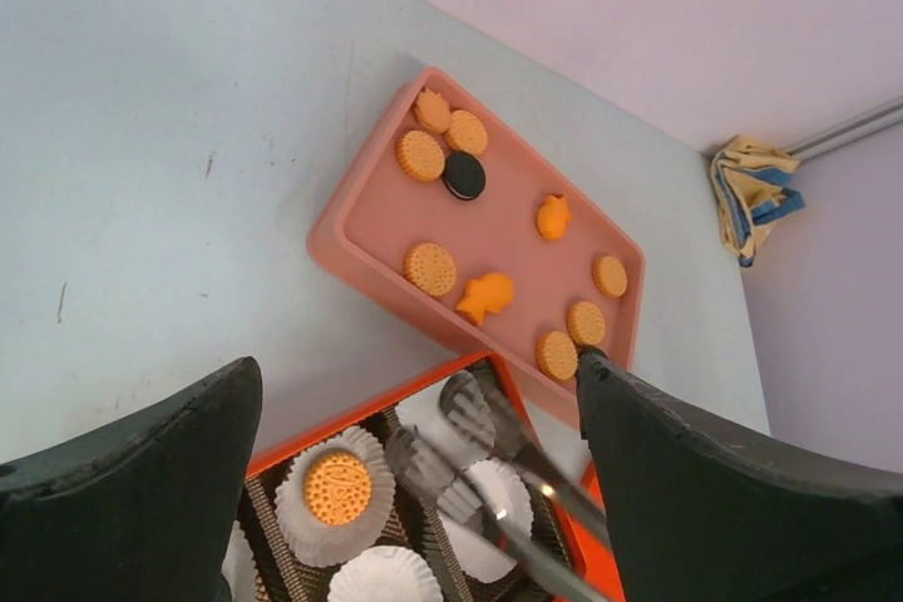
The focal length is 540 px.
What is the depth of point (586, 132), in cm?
68.6
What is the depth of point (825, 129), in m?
0.79
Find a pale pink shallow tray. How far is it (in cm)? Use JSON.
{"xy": [389, 212], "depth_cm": 46.0}
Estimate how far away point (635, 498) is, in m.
0.11
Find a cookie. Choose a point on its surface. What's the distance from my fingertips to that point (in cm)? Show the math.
Where the fingertips would meet: pixel (418, 367), depth ≈ 14.9 cm
Cookie: pixel (430, 272), depth ≈ 45.3 cm
Forward = object depth - fingertip depth = 45.3 - 14.9 = 30.4 cm
Right of the fingertips ≈ 0.7 cm
Down from the fingertips ≈ -4.3 cm
Straight-line distance = √(forward² + right² + down²) = √(30.4² + 0.7² + (-4.3)²) = 30.7 cm
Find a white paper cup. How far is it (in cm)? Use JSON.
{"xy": [386, 576], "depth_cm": 38.2}
